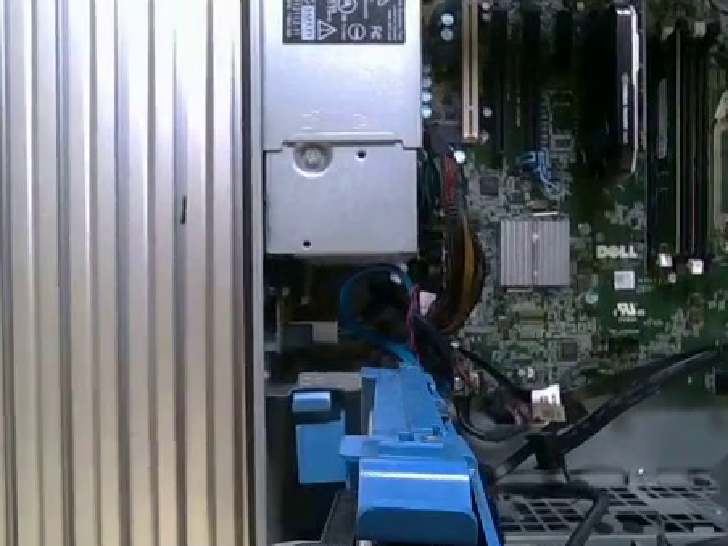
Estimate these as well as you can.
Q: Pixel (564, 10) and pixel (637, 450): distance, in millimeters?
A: 287 millimeters.
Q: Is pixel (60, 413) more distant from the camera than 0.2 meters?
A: Yes.
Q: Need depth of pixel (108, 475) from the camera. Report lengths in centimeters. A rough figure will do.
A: 42 centimeters.
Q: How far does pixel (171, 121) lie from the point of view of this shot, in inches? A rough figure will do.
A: 17 inches.
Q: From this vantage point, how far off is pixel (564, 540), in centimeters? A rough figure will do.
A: 32 centimeters.
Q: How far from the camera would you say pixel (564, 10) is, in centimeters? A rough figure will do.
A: 41 centimeters.
